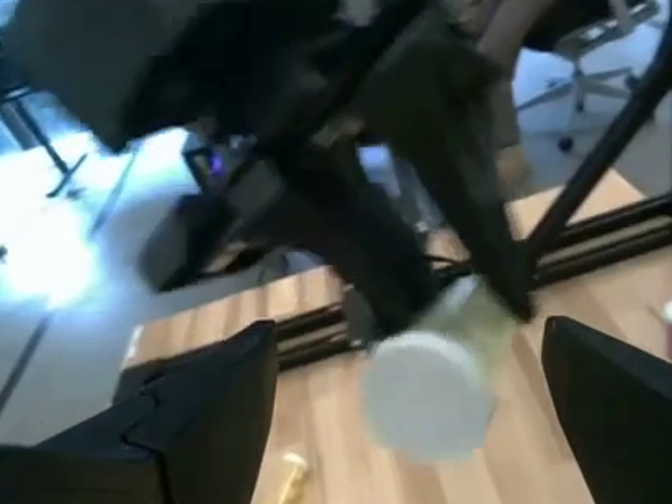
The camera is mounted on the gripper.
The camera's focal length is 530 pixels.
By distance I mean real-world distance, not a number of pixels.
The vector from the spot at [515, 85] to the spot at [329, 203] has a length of 120.3 inches.
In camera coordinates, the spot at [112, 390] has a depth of 81.8 inches.
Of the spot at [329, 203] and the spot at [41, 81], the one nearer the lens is the spot at [41, 81].
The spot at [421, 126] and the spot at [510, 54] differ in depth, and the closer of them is the spot at [421, 126].
